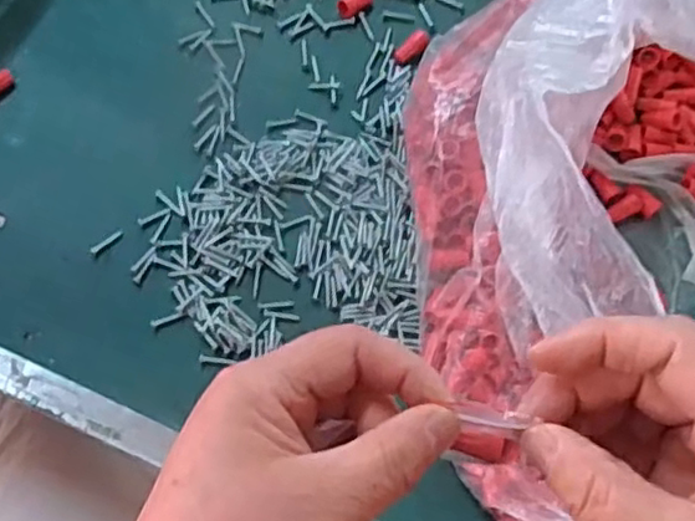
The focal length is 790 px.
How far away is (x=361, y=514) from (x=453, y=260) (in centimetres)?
21.4

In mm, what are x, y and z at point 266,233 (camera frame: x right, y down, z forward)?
(-46, -16, 446)

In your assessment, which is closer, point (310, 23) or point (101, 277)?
point (101, 277)

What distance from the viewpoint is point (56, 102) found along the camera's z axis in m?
0.46

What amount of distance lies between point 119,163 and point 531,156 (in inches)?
9.32

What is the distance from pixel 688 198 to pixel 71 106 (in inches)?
14.40

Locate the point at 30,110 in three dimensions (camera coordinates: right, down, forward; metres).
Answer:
(-0.191, -0.091, 0.459)

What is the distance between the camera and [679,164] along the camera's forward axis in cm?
47.5

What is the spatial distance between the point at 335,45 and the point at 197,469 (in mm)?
322

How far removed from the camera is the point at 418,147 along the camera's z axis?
1.467 feet

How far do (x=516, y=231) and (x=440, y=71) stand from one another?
14.5cm

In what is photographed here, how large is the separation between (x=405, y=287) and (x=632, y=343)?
8.08 inches

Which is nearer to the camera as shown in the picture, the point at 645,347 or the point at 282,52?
the point at 645,347

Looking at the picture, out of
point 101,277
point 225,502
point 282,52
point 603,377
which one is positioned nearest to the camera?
point 225,502

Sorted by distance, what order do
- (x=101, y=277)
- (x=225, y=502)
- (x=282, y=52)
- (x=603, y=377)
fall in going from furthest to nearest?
(x=282, y=52), (x=101, y=277), (x=603, y=377), (x=225, y=502)

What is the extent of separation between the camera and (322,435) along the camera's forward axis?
10.29 inches

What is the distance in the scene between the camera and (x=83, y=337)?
0.42 meters

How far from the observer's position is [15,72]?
464 millimetres

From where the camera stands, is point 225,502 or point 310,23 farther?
point 310,23

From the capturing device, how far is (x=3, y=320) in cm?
42.1

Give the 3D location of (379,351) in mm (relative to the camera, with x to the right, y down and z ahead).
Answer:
(10, 30, 261)

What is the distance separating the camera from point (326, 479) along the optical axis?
23.4 cm

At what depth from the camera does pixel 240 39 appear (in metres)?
0.48
